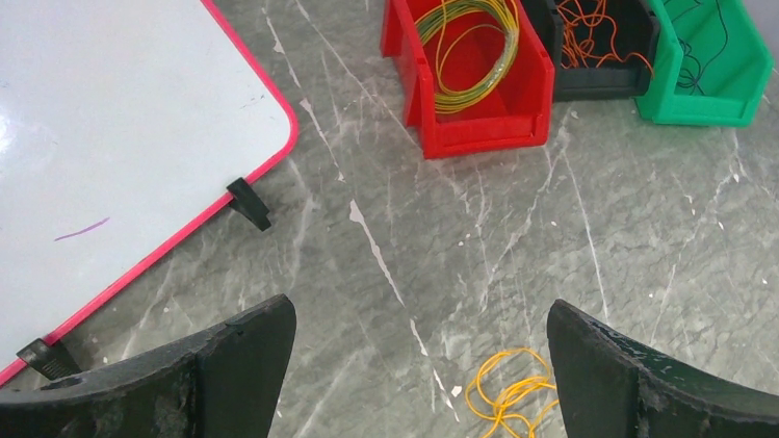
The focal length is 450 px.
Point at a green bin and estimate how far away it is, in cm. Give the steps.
Pixel: (712, 62)
Edges: (654, 61), (773, 64)
Span in the image = √((773 − 654)² + (64 − 61)²) = 119 px
True span ≈ 12.7 cm
Depth = focal length × true span ÷ span in the image = 450 × 12.7 ÷ 119 = 48.0 cm
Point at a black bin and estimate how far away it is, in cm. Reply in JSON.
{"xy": [618, 80], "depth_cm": 46.1}
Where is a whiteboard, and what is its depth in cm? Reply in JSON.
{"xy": [146, 117], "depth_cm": 28.1}
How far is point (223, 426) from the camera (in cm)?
10.0
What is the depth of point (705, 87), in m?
0.527
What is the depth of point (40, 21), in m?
0.247
